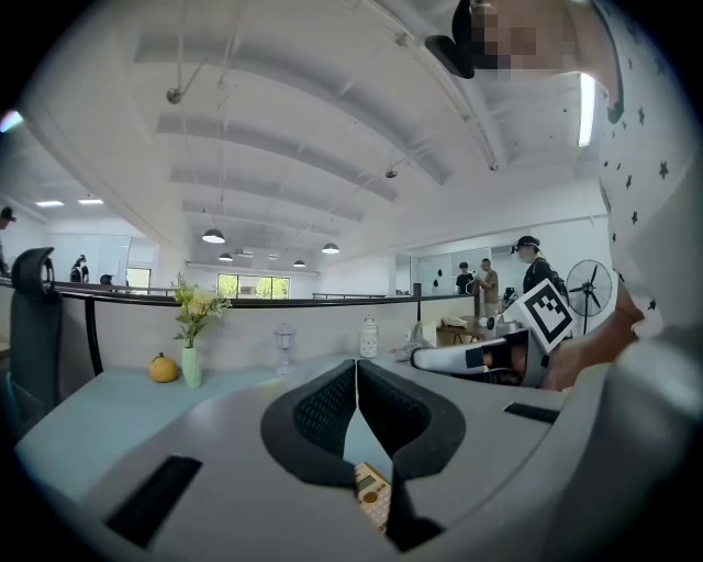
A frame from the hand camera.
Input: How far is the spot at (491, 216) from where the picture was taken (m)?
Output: 2.520 meters
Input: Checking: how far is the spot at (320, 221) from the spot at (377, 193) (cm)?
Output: 215.2 centimeters
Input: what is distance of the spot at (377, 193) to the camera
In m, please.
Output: 3.831 meters
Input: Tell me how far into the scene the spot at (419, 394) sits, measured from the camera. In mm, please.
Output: 62 millimeters
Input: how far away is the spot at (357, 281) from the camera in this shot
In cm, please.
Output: 543.1 centimeters
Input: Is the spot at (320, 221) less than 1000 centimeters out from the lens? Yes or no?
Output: yes
